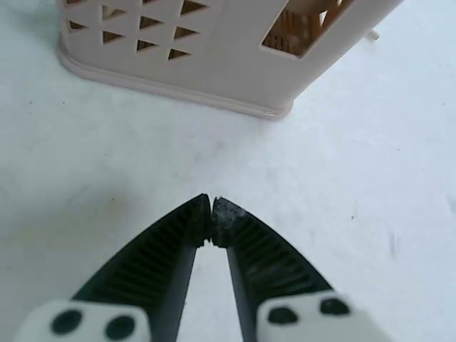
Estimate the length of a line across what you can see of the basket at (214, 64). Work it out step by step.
Real size ≈ 15.1 cm
Edge pixels: (60, 60), (337, 60)
Size in the image = 337 − 60 = 277 px
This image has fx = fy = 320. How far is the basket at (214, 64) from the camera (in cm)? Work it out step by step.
Depth = focal length × real size / size in the image = 320 × 15.1 / 277 = 17.4 cm
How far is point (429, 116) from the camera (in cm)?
28.4
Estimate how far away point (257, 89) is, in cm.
19.1
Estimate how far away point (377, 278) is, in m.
0.203
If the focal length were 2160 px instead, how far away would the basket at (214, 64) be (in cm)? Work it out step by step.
Depth = focal length × real size / size in the image = 2160 × 15.1 / 277 = 117.7 cm
